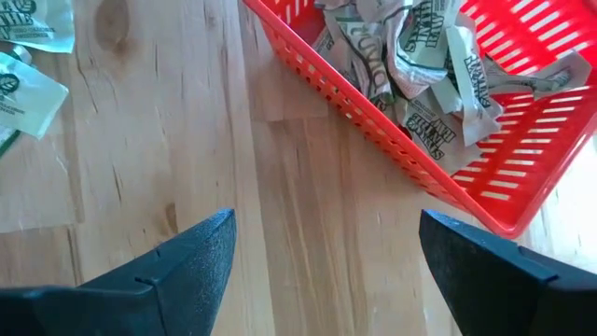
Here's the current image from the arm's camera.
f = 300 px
If the camera pans right, will the crinkled packet near <434, 127> drift toward the middle of the frame?
yes
Moving the red basket near <532, 31> away from the photo's centre by pulling: which side is the puller on, right or left?
right
